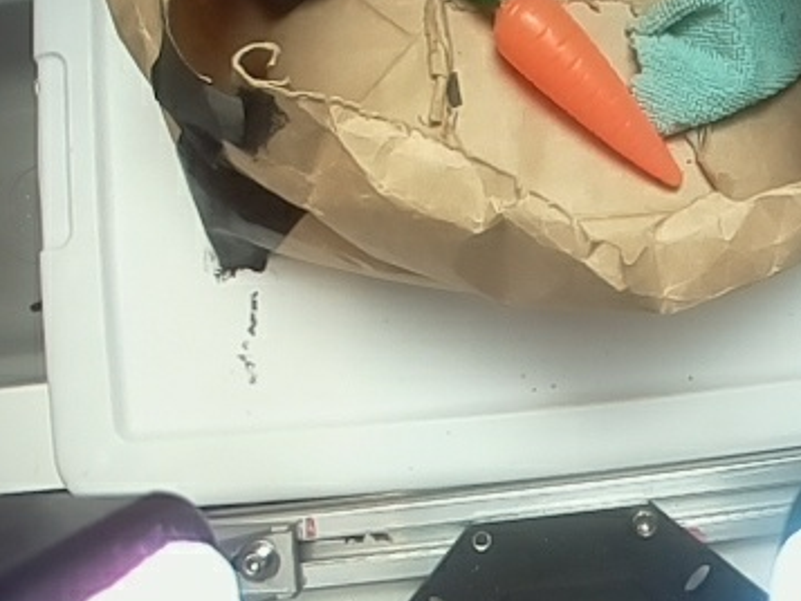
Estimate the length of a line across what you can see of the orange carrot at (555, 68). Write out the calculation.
Physical size: about 2.8 cm
Edge pixels: (533, 88), (590, 38)
Size in pixels = sqrt((590 - 533)^2 + (88 - 38)^2) = 76 px
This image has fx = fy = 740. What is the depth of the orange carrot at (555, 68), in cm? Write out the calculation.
Distance from the camera = focal length * physical size / size in pixels = 740 * 2.8 / 76 = 27.3 cm
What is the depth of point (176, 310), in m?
0.295
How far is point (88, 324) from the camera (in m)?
0.294
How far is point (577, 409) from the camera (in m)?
0.288
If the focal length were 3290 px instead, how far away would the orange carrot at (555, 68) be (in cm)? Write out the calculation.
Distance from the camera = focal length * physical size / size in pixels = 3290 * 2.8 / 76 = 121.2 cm
